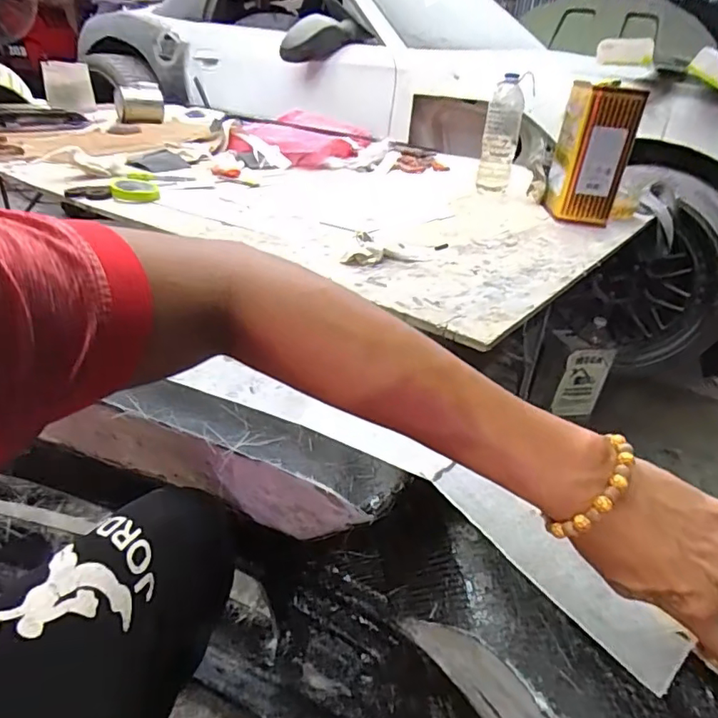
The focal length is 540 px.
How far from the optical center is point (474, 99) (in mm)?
1811

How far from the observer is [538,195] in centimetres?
119.8

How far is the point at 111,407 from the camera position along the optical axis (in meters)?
0.548

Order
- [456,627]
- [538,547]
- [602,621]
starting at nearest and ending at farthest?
1. [602,621]
2. [538,547]
3. [456,627]

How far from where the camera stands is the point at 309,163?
1443 millimetres

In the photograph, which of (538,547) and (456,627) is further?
(456,627)

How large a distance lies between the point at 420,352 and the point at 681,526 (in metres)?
0.184

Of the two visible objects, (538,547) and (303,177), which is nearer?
(538,547)

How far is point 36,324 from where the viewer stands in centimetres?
22.9

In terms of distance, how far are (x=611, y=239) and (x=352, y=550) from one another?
74.0 cm

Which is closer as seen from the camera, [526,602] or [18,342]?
[18,342]

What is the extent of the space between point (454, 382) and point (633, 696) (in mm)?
278

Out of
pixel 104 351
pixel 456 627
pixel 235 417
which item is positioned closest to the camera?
pixel 104 351

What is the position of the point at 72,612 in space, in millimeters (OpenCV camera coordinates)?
(-236, 209, 442)

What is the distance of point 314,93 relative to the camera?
215.8 centimetres

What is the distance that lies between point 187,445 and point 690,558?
0.434 m

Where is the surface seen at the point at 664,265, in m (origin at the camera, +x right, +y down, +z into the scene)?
(0.902, -0.275, 1.587)

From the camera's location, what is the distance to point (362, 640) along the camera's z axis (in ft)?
2.102

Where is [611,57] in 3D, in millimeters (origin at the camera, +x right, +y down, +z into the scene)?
(679, -812, 1446)

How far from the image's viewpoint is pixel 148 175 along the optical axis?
47.76 inches

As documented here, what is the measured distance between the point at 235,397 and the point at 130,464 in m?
0.187

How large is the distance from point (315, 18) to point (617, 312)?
1436 millimetres

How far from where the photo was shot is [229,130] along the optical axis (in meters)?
1.524
